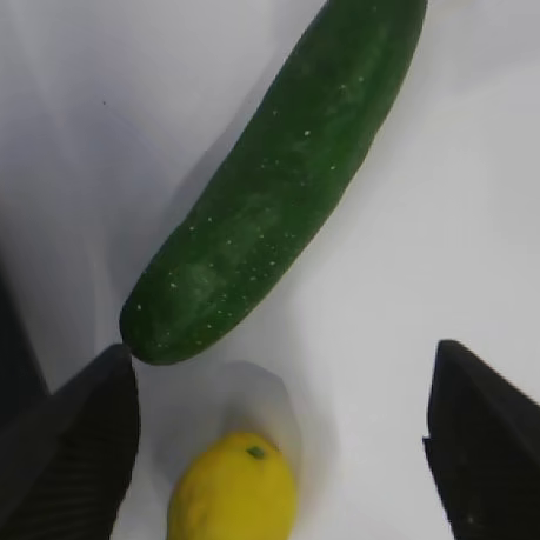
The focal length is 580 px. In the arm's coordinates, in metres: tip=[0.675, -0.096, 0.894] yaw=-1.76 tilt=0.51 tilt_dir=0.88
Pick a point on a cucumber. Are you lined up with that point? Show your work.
Cucumber: pixel (291, 165)
Spot straight below the gripper: (402, 277)
Offset right in the picture ≈ -0.028 m
Offset up in the picture ≈ 0.042 m
Picture right, in the arm's axes = (cos(yaw), sin(yaw)) = (cos(-1.76), sin(-1.76)) = (-0.188, -0.982)
Picture up, in the arm's axes = (-sin(yaw), cos(yaw)) = (0.982, -0.188)
Move = offset right × picture right + offset up × picture up = -0.028 × (-0.188, -0.982) + 0.042 × (0.982, -0.188) = (0.047, 0.020) m
New position = tip + move = (0.675, -0.096) + (0.047, 0.020) = (0.722, -0.076) m
Length of the move = √(0.047² + 0.020²) = 0.051 m
Lined up (within 0.02 m)? 0.051 ≥ 0.02, so no
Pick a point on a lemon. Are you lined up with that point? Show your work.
Lemon: pixel (231, 512)
Spot straight below the gripper: (402, 277)
Offset right in the picture ≈ -0.050 m
Offset up in the picture ≈ -0.084 m
Picture right, in the arm's axes = (cos(yaw), sin(yaw)) = (cos(-1.76), sin(-1.76)) = (-0.188, -0.982)
Picture up, in the arm's axes = (-sin(yaw), cos(yaw)) = (0.982, -0.188)
Move = offset right × picture right + offset up × picture up = -0.050 × (-0.188, -0.982) + (-0.084) × (0.982, -0.188) = (-0.073, 0.065) m
New position = tip + move = (0.675, -0.096) + (-0.073, 0.065) = (0.602, -0.031) m
Length of the move = √((-0.073)² + 0.065²) = 0.098 m
Lined up (within 0.02 m)? 0.098 ≥ 0.02, so no
